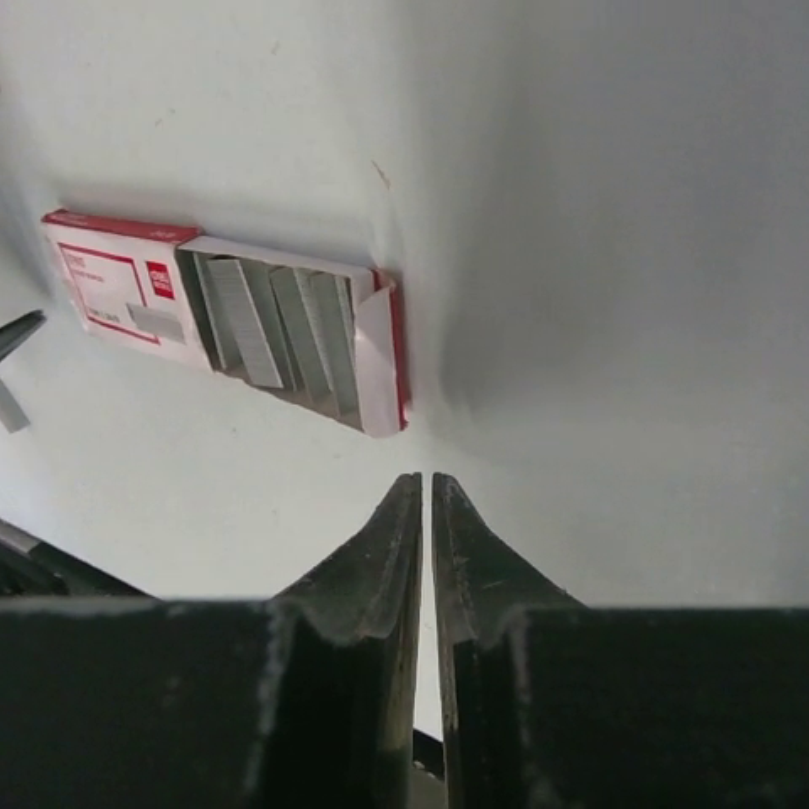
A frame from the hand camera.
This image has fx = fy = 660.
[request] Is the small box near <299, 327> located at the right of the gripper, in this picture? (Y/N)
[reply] N.
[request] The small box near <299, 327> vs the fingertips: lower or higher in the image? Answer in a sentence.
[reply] The small box near <299, 327> is higher in the image.
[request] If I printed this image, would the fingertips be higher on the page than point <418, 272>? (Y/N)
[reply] N.
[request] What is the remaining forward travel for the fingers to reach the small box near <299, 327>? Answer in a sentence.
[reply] It's 3.0cm.
